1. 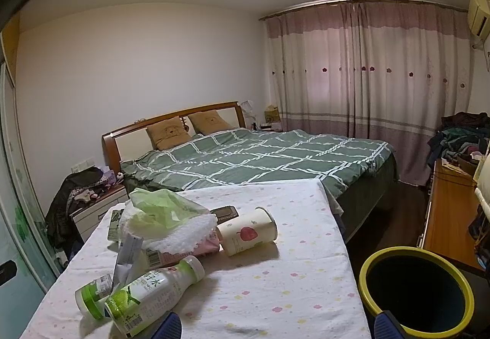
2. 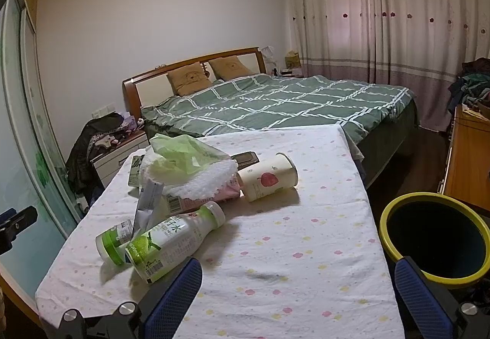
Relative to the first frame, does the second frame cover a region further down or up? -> down
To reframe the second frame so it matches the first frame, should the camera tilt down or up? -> up
